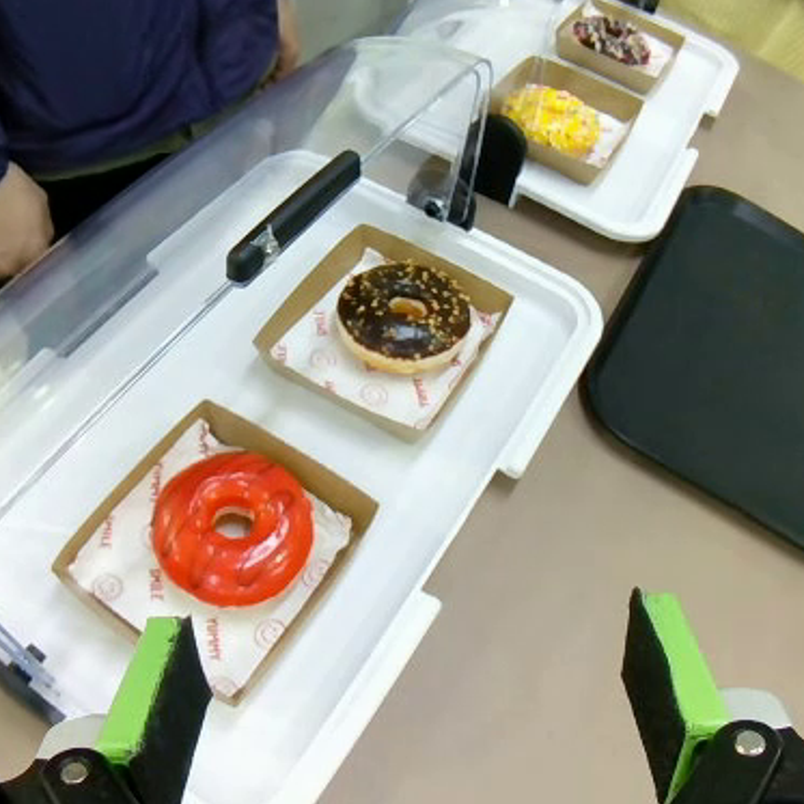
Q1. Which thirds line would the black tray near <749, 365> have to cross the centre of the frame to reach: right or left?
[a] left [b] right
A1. a

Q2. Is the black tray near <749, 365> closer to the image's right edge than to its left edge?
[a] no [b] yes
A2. b

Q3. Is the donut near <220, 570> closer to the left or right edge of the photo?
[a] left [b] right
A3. a

